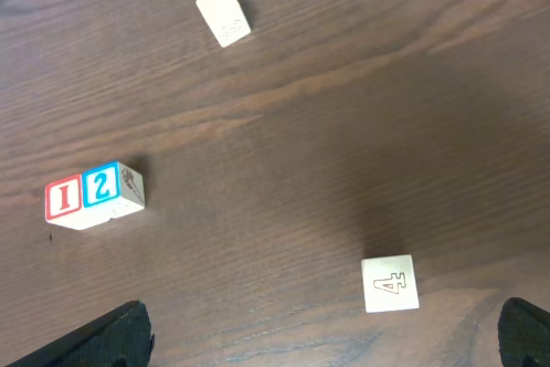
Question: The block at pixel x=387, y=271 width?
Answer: 2.9 centimeters

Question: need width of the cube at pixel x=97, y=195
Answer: 4.0 centimeters

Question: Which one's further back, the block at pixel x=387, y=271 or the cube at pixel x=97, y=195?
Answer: The cube

